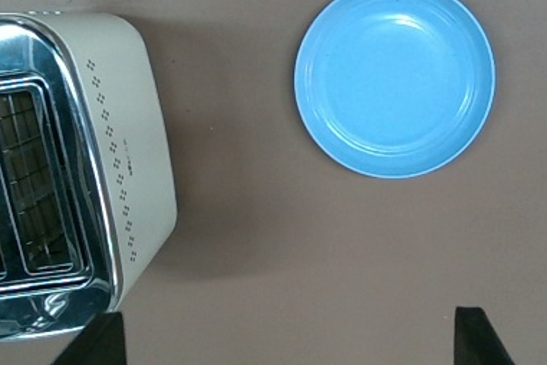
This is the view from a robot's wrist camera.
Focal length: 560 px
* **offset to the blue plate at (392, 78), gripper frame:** 7.4 centimeters to the right, 6.0 centimeters up and 41.0 centimeters forward.
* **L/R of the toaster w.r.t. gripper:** Left.
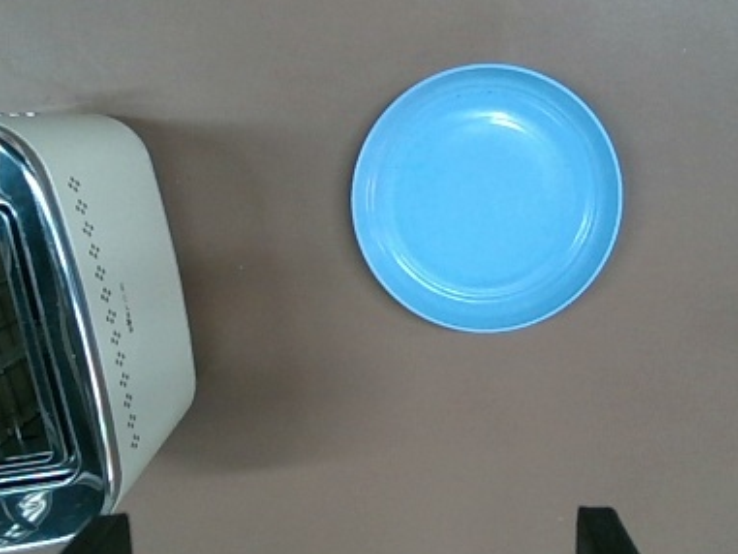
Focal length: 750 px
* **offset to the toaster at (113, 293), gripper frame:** 16.6 centimeters to the left, 0.7 centimeters up and 28.4 centimeters forward.
